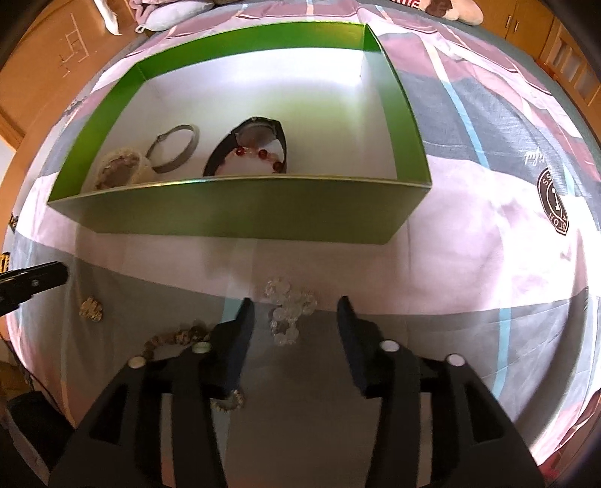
Does the spot at (448, 275) sit beyond the 8 cm mark from the camera? (Y/N)
Y
Does the spot at (245, 389) sit beyond the 30 cm mark from the camera? (Y/N)
N
Does the spot at (252, 396) sit beyond the 6 cm mark from the camera? (Y/N)
Y
Does the spot at (378, 336) sit beyond the 4.2 cm mark from the camera? (Y/N)
Y
Does the spot at (472, 231) sit beyond the 7 cm mark from the camera? (Y/N)
Y
Does the spot at (303, 51) sit beyond the 9 cm mark from the camera? (Y/N)
Y
Please give distance of the spot at (252, 396) from the spot at (245, 389).
0.6 cm
